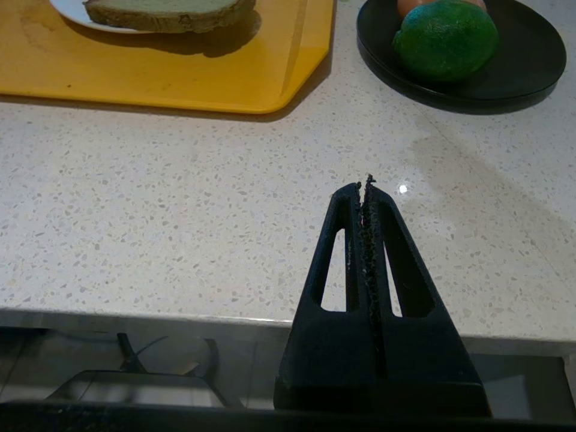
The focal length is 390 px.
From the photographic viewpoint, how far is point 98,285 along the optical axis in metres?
0.247

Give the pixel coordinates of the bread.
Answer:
(168,14)

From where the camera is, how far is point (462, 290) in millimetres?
238

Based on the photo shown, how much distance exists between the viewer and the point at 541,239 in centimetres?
25.7

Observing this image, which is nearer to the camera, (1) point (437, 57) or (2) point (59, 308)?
(2) point (59, 308)

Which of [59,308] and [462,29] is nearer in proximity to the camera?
[59,308]

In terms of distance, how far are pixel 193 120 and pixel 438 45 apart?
21.0 cm

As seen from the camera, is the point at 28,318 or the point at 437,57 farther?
the point at 437,57

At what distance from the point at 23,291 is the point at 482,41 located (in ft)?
1.221

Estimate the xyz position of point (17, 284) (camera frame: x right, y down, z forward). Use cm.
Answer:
(-16.5, 4.2, 25.0)

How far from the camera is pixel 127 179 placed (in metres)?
0.294

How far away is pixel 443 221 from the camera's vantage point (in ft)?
0.877

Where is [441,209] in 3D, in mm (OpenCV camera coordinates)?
(112, -5, 273)

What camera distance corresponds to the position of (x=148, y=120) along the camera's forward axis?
1.075ft

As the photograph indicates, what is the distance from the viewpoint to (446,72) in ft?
1.022

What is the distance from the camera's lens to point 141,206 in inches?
11.01

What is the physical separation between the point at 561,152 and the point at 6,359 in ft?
4.266

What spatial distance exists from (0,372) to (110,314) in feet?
3.534
